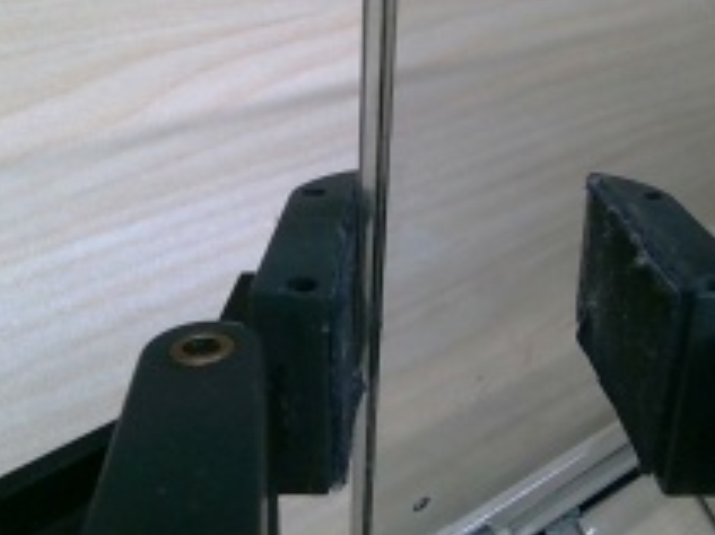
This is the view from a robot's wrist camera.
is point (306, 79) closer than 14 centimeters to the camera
No.

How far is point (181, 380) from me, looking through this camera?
7.1 centimeters.

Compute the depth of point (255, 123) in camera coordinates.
22.1 centimeters.

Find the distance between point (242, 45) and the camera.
23.1 centimeters.

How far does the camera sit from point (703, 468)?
8.2 centimeters.

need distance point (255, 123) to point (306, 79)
2.5 centimeters.

